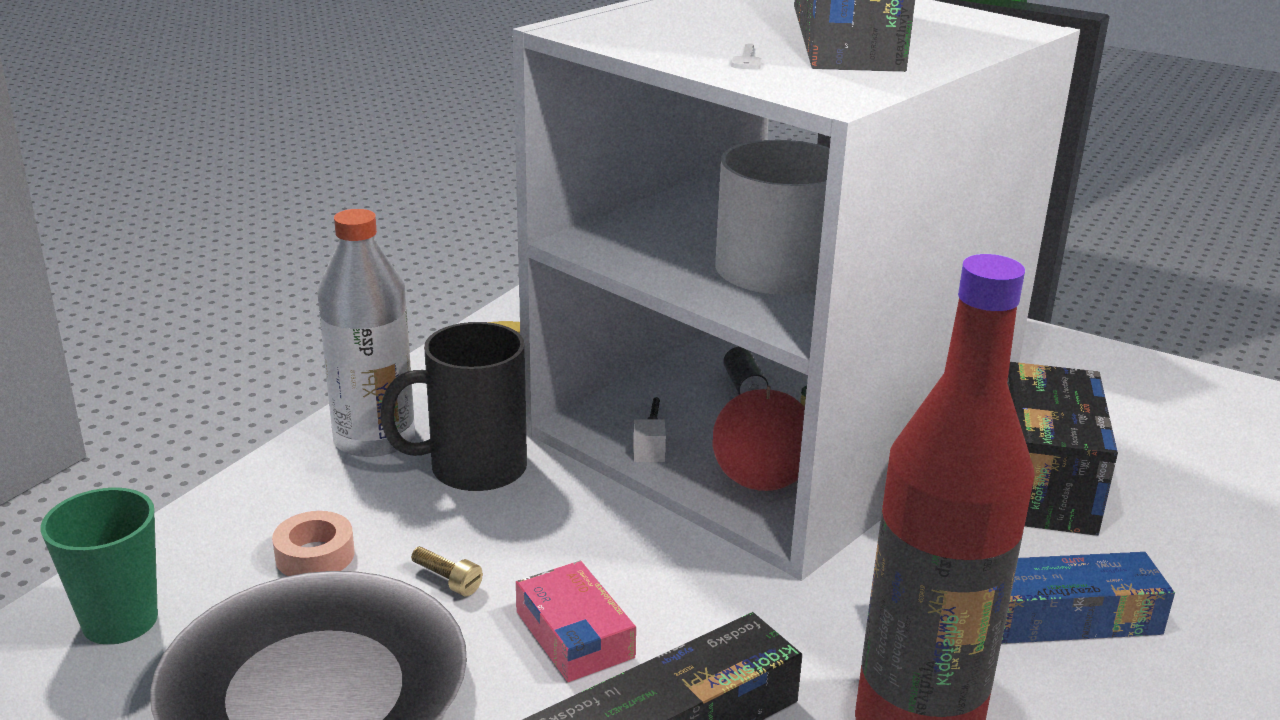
Q1. Is the bottle at column 951, row 521 nearer the camera than the cup at column 109, row 571, or is it the reverse?
A1. the bottle

Q2. Along the viewing direction, how far away is the mug at column 771, row 215 in cm? Roughly is fine.
A2. 89 centimeters

Q3. Quick one: depth of the box at column 1065, row 445 in cm? Roughly is fine.
A3. 93 centimeters

Q4. Estimate the distance from the camera to pixel column 422, row 513. Answer in cm. Roughly is fine.
A4. 97 centimeters

